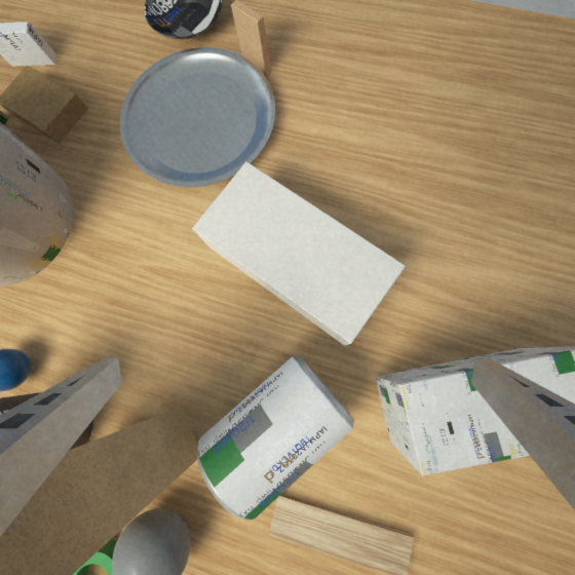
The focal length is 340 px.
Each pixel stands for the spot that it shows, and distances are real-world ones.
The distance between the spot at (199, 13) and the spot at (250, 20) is 12 cm.
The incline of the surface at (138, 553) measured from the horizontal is 23°.
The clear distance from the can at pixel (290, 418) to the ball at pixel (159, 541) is 5 cm.
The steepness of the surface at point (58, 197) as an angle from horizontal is 84°.
